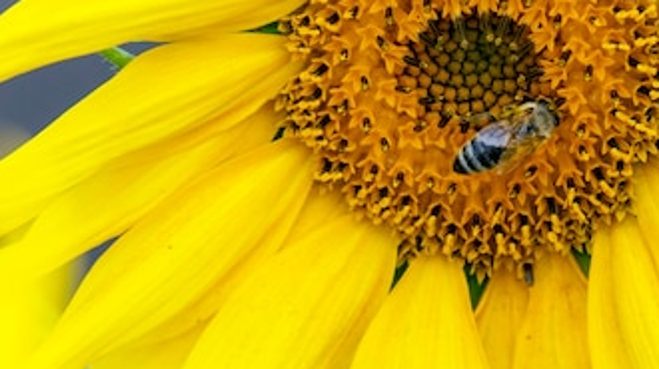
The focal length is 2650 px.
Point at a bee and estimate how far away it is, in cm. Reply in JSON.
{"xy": [506, 138], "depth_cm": 32.3}
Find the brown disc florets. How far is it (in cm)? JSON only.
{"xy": [490, 60], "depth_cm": 33.5}
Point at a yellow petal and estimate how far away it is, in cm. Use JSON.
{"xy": [120, 12], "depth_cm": 31.3}
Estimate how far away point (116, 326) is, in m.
0.324
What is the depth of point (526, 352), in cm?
33.3
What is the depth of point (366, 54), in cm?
33.5
